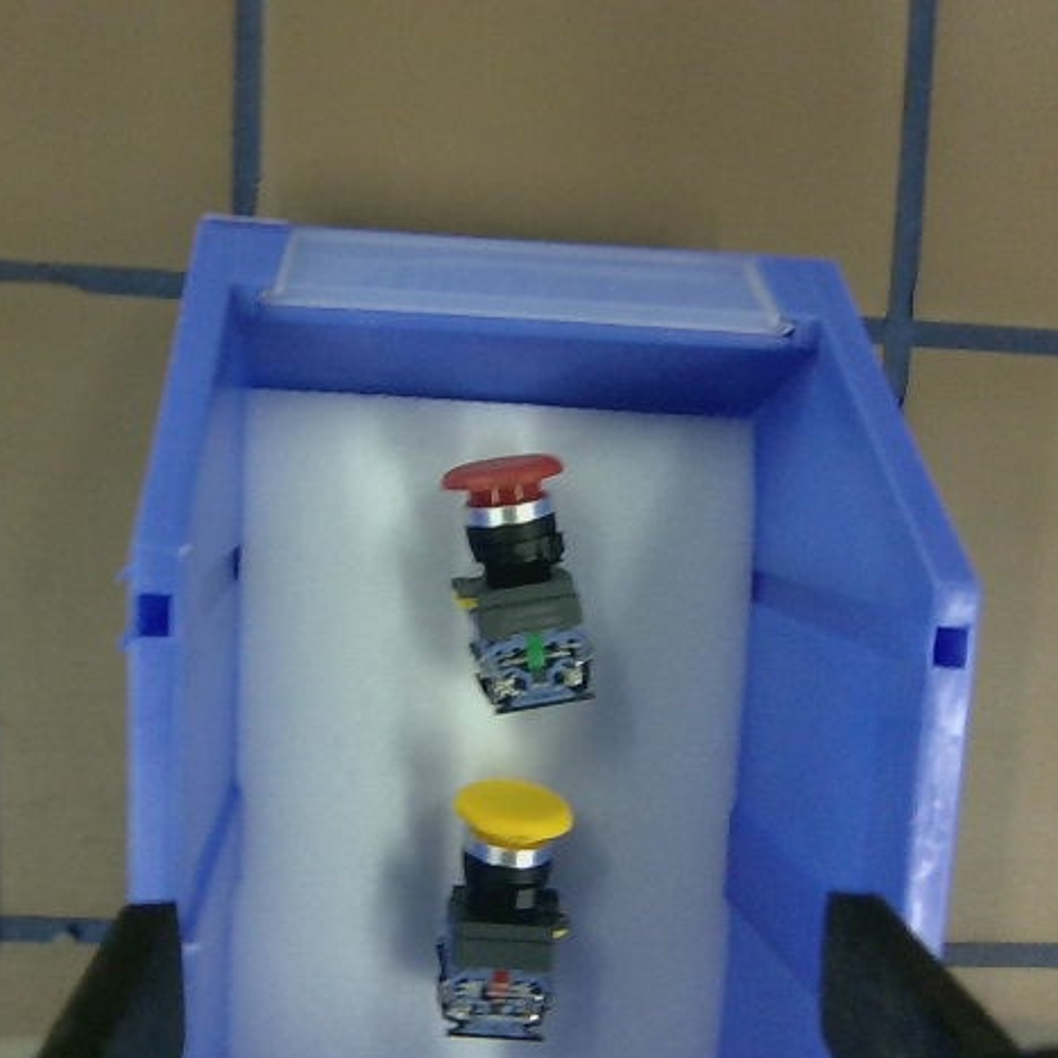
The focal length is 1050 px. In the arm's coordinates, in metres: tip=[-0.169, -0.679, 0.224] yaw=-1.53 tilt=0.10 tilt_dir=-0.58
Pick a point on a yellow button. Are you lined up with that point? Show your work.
Yellow button: pixel (513, 814)
Spot straight below the gripper: (422, 697)
Gap right in the image ~ 0.028 m
Gap up in the image ~ -0.035 m
Image right, in the arm's axes = (cos(yaw), sin(yaw)) = (cos(-1.53), sin(-1.53)) = (0.041, -0.999)
Image up, in the arm's axes = (-sin(yaw), cos(yaw)) = (0.999, 0.041)
Move = gap right * image right + gap up * image up = 0.028 * (0.041, -0.999) + (-0.035) * (0.999, 0.041) = (-0.034, -0.029) m
New position = tip + move = (-0.169, -0.679) + (-0.034, -0.029) = (-0.203, -0.708) m
Length of the move = sqrt((-0.034)**2 + (-0.029)**2) = 0.045 m
Lined up (within 0.02 m)? 0.045 >= 0.02, so no
